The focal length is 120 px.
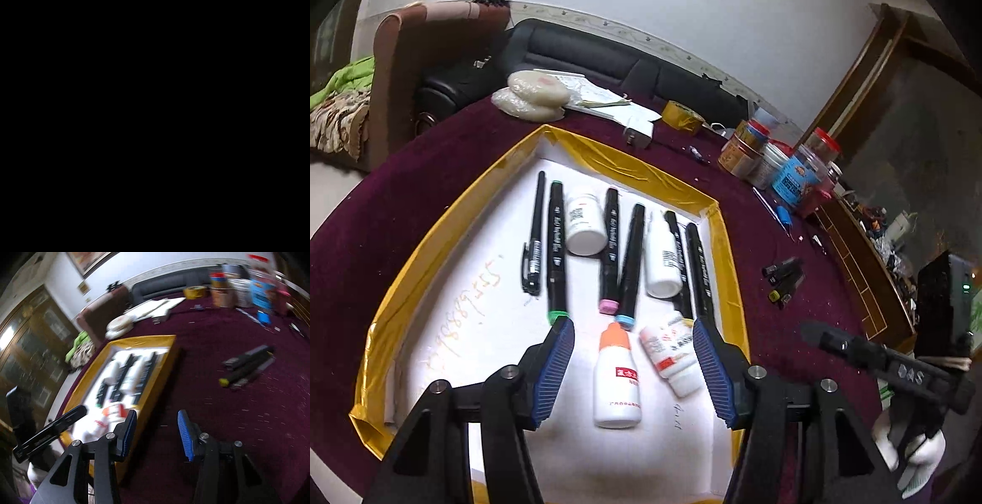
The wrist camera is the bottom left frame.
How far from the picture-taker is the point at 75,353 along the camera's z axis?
1.767 m

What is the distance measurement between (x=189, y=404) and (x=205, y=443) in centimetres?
12.6

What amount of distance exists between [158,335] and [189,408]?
0.595 ft

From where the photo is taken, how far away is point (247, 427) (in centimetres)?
13.0

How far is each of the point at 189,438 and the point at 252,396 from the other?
15.8 cm

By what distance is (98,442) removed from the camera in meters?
0.068

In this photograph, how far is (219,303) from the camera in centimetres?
31.9

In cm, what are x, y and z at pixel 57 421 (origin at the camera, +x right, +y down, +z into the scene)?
(-12.8, 5.0, 10.8)

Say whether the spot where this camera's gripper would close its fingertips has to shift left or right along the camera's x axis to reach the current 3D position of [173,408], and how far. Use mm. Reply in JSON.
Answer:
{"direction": "right", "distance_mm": 29}

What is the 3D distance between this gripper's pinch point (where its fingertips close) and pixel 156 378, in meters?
0.080

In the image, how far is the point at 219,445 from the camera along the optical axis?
67mm

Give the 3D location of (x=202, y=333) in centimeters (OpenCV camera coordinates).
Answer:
(12.1, -12.9, 27.8)

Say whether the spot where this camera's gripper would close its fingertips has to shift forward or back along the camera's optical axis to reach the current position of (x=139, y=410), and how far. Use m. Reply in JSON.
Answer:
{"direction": "forward", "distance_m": 0.041}

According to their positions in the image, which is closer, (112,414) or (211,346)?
(112,414)

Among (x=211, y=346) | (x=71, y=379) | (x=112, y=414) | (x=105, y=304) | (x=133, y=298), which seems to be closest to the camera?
(x=112, y=414)

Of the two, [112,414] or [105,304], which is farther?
[105,304]

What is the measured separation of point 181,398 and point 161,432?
0.067m

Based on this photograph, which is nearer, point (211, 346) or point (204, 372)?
point (204, 372)

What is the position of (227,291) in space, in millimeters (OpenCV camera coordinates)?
(244, -311, 262)

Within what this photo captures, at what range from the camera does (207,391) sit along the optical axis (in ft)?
0.625

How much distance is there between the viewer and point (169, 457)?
153 millimetres

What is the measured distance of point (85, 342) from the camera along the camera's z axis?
181.5cm

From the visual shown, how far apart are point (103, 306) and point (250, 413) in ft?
5.389

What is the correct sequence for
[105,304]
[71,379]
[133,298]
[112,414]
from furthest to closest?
[71,379], [133,298], [105,304], [112,414]

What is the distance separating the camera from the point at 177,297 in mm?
515

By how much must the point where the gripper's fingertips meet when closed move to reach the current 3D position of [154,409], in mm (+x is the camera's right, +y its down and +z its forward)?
(-5, 11, 80)

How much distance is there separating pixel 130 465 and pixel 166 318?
1.437 feet
